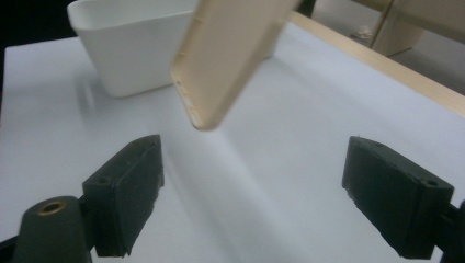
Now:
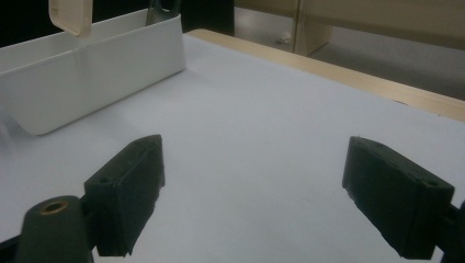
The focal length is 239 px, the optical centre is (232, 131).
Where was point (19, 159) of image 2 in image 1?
[95, 119]
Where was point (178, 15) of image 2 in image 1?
out of view
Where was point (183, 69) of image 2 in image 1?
[270, 56]
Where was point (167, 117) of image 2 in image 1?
[248, 111]
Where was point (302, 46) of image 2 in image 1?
[381, 46]
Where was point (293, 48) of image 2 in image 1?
[370, 46]
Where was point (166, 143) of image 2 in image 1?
[245, 143]
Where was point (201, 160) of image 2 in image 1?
[283, 177]
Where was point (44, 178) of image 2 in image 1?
[116, 148]
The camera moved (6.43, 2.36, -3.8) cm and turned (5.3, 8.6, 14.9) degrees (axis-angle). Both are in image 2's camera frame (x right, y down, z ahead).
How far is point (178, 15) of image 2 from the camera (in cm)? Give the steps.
Match in image 1: out of view, so can't triangulate
Depth ≈ 39.0 cm
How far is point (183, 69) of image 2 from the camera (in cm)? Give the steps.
Match in image 1: (270, 56)
Lens distortion: small
With the camera's turn undone = (270, 56) rotated by (-5.3, -8.6, -14.9) degrees = (217, 77)
Shift in x = 217 - 183 = 34 px
Pixels from centre = 217 - 232 = -15 px
Depth = (focal length · move right - pixels from centre · move ahead) / shift = (239 · 6.43 - (-15) · (-3.8)) / 34 = (1536.77 - 57) / 34 = 1479.77 / 34 = 43.5 cm
